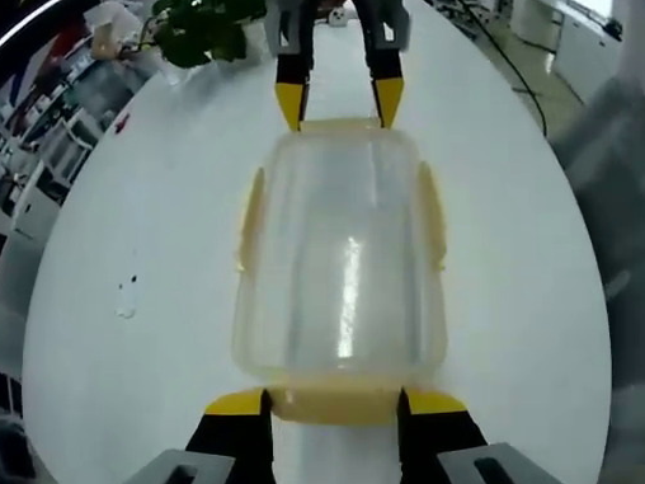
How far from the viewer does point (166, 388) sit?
228mm

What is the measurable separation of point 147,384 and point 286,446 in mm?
182

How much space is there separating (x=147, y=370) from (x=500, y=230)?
422 mm

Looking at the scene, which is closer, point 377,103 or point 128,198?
point 377,103

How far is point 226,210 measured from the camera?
0.320 meters

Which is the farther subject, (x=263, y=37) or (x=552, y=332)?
(x=263, y=37)

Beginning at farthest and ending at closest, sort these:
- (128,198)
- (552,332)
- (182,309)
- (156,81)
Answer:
1. (156,81)
2. (128,198)
3. (182,309)
4. (552,332)

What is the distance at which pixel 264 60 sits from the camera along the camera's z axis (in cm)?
53.2

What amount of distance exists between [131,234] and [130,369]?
0.694 feet

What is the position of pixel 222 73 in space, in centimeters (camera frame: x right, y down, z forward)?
(-26.6, -45.1, 57.8)

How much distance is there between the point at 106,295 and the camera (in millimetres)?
313

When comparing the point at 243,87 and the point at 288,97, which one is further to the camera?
the point at 243,87

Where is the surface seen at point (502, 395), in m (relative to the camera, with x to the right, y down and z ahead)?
(0.153, 0.128, 0.164)

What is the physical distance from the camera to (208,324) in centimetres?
25.3

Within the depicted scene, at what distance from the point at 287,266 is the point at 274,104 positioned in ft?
1.089

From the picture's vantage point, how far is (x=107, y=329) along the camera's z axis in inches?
11.14

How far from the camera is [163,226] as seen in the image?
33.9 cm

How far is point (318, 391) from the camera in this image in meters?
0.102

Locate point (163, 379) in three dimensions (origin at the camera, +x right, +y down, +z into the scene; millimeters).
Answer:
(-180, 147, 233)

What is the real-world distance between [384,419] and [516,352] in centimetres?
16.4

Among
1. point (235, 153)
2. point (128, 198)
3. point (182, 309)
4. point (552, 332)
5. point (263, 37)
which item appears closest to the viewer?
point (552, 332)

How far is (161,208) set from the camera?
14.14 inches

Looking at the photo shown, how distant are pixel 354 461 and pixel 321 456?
2.8 cm
